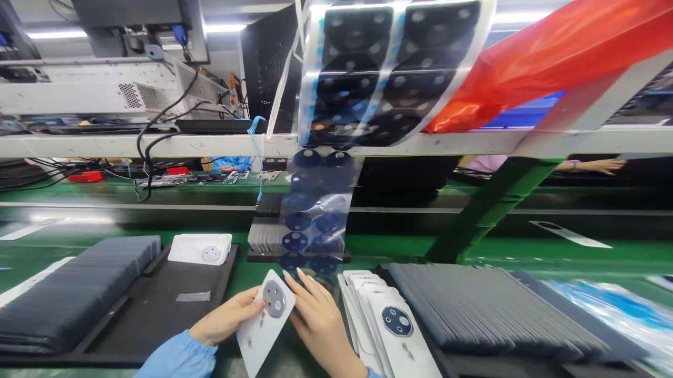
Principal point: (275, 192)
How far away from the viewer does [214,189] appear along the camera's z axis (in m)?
1.136

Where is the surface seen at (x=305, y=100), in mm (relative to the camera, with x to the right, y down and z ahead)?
(29, -116, 161)

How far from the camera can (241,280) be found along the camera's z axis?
0.442 m

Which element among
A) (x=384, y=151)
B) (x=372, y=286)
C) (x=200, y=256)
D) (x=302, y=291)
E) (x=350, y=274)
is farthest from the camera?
(x=200, y=256)

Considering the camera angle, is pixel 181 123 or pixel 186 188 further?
pixel 186 188

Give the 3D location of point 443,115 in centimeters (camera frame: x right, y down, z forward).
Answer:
(27.7, -16.6, 27.7)

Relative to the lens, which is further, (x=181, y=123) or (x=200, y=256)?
(x=200, y=256)

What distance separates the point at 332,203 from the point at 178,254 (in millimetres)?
502

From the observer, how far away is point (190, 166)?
159.4cm

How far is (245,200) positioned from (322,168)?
1.051 meters

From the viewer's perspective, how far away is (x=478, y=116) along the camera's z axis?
264mm

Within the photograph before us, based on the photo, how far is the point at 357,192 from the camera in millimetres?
1077

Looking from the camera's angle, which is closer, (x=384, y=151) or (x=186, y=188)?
(x=384, y=151)

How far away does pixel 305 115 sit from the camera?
17.2cm

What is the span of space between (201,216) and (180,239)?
32.2 centimetres

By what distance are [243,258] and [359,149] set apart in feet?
1.627

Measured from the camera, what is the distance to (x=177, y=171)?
1.311 m

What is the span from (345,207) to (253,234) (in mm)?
318

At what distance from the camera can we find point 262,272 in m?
0.494

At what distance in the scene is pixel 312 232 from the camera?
315 millimetres

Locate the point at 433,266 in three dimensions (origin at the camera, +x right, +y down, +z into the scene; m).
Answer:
(0.377, 0.240, 0.400)

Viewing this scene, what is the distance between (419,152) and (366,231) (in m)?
0.680

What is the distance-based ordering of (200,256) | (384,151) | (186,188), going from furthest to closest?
(186,188) > (200,256) > (384,151)
